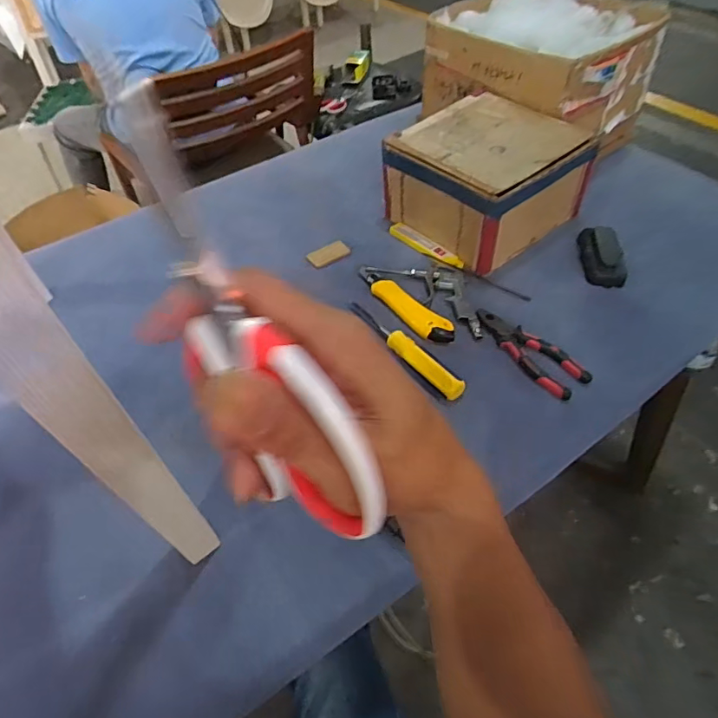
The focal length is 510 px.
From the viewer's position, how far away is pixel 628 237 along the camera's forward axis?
0.871 m

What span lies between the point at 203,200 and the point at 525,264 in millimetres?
553

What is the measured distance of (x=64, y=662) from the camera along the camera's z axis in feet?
1.433

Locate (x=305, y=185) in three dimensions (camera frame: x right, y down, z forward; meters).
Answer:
(-0.093, -0.301, 0.888)

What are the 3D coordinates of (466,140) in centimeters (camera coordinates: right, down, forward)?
(15.4, -31.4, 74.0)

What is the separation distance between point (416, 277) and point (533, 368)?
0.210 metres

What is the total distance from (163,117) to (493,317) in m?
1.045

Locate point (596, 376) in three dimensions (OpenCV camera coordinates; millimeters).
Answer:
(292, 22, 639)

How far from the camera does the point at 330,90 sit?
6.245 feet

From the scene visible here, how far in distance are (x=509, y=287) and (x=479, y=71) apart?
37.5 centimetres

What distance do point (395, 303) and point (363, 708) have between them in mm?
494

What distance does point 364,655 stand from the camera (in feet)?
2.099

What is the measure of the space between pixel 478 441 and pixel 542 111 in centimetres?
51.8

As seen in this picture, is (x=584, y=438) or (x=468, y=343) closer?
(x=584, y=438)

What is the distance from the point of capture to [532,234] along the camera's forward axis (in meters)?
0.774

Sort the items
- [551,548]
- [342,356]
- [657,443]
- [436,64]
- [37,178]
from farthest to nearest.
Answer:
[37,178] → [551,548] → [657,443] → [436,64] → [342,356]

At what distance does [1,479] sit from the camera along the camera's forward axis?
22.01 inches

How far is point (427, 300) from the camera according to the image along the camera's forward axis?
27.50 inches

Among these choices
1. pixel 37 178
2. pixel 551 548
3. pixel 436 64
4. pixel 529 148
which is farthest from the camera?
pixel 37 178

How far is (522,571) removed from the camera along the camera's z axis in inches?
10.34

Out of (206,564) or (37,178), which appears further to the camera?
(37,178)

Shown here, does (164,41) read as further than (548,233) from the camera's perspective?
Yes

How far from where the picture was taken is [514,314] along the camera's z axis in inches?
26.23
